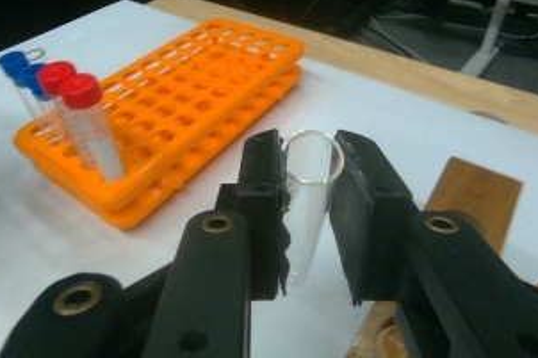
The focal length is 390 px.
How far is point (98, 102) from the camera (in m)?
0.216
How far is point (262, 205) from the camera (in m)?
0.078
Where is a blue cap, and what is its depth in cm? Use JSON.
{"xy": [13, 61], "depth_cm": 23.8}
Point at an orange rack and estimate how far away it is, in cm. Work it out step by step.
Position in the image: (189, 95)
Endpoints: (60, 186), (302, 45)
Apparent span = sqrt((302 - 60)**2 + (186 - 45)**2) = 280 px
Real span ~ 24.1 cm
Distance from the camera = focal length * real span / apparent span = 390 * 24.1 / 280 = 33.6 cm
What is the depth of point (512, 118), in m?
0.382
